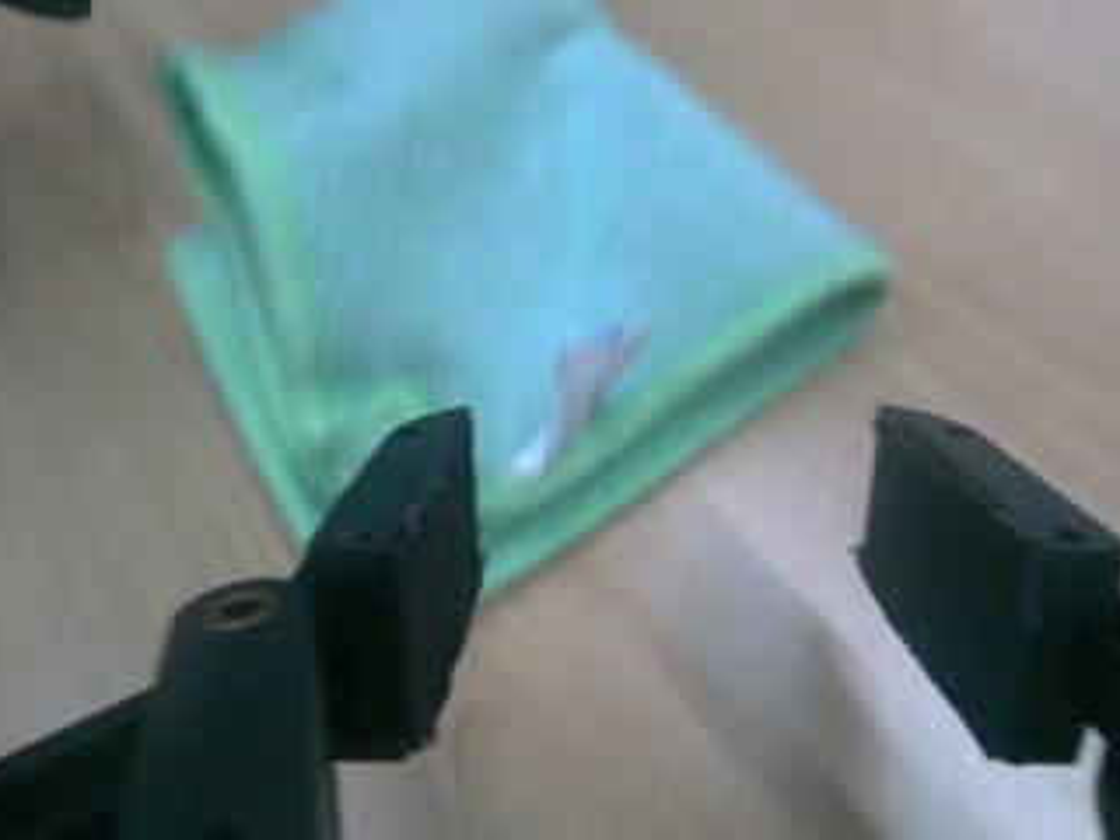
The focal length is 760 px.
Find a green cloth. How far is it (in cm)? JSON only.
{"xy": [481, 194], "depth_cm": 17.7}
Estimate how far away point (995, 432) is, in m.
0.147
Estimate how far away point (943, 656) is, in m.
0.082
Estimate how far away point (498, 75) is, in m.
0.185
